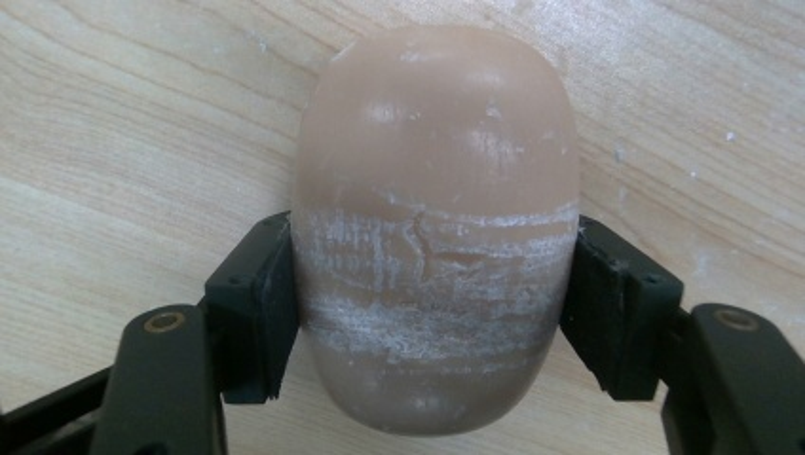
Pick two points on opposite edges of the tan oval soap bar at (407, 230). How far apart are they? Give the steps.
True size ~ 5.3 cm
Opposite edges: (293, 230), (576, 230)
Apparent size = 576 - 293 = 283 px
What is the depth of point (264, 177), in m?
0.099
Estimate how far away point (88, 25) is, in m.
0.087
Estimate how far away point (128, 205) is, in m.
0.102
